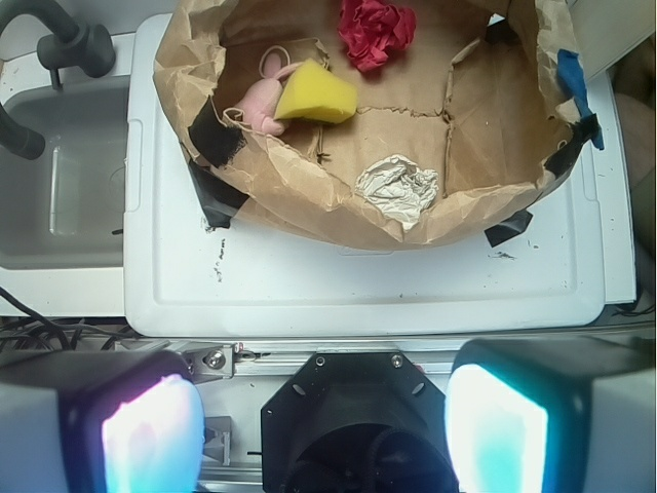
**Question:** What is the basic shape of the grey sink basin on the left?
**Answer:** Rectangular

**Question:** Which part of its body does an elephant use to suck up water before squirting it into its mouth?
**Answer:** An elephant uses its trunk to suck up water.

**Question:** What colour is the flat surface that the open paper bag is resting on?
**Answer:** White

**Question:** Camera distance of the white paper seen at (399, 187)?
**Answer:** It's roughly 236 millimetres from the lens.

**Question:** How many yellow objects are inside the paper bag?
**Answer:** Just one

